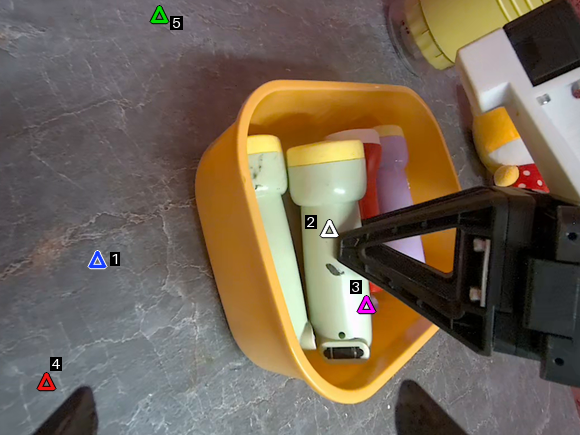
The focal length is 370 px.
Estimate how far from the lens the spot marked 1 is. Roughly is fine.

around 0.18 m

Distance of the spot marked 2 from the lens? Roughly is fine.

around 0.23 m

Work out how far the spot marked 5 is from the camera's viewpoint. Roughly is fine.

around 0.24 m

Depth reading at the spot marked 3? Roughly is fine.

around 0.24 m

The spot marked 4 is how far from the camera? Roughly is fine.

around 0.16 m

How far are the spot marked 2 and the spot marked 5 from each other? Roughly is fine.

around 0.17 m

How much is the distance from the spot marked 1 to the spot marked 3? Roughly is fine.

around 0.16 m

